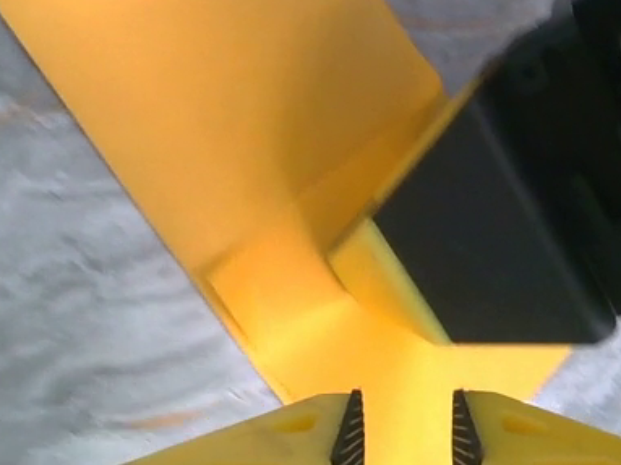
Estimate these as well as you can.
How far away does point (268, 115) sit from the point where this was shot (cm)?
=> 17 centimetres
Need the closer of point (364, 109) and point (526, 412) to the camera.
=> Point (526, 412)
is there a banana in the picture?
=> no, there's no banana in view.
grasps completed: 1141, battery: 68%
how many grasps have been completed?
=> 1141 grasps
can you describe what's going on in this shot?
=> a black object with a flat face is close to the camera on the right, over some flat orange-yellow pieces. underneath is a greyish, wrinkled-looking surface with a few brownish marks. two yellow gripper fingers with dark ridged tips poke in at the bottom.
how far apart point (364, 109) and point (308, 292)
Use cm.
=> 6 centimetres
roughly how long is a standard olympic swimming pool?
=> 50 metres
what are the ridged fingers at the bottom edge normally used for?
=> they're used for gripping and picking things up.
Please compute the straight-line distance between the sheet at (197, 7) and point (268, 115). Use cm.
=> 3 centimetres
